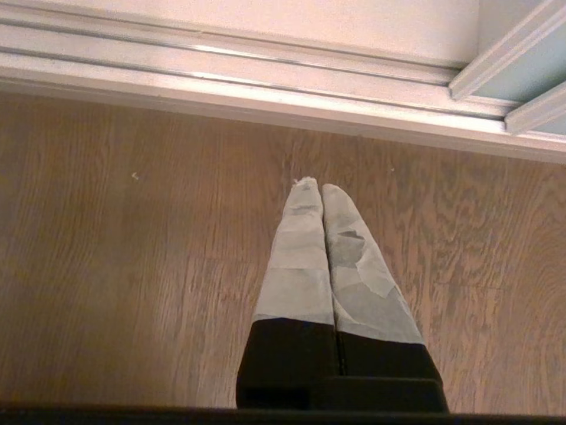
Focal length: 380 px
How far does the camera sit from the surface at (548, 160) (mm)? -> 629 mm
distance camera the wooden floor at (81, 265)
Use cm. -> 56.6 cm
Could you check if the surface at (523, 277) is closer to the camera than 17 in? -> no
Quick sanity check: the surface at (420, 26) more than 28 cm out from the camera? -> yes
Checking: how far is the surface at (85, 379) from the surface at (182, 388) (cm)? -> 14.1 cm
